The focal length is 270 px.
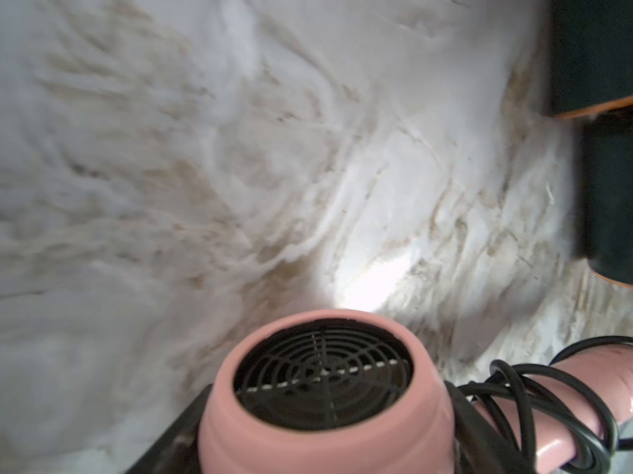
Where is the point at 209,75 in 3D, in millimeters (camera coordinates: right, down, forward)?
(-35, -50, 92)

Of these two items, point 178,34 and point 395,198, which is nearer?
point 178,34

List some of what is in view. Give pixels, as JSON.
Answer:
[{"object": "black cord", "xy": [531, 382]}]

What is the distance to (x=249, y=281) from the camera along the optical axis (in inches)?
4.18

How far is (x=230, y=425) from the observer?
68mm

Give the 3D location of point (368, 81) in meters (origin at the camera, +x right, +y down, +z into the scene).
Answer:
(0.023, -0.062, 0.115)

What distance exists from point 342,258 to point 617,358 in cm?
18.8

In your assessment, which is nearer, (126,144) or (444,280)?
(126,144)

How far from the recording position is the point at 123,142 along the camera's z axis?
3.39 inches

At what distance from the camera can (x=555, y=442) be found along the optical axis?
0.365 ft

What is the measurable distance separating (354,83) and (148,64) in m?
0.07

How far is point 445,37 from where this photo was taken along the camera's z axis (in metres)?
0.13

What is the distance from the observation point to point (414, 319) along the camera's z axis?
5.66 inches

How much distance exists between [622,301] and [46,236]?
0.44m

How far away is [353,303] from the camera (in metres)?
0.13

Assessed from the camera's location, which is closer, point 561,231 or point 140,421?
point 140,421

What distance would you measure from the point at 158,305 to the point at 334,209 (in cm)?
7.4

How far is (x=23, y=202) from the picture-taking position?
0.08 meters
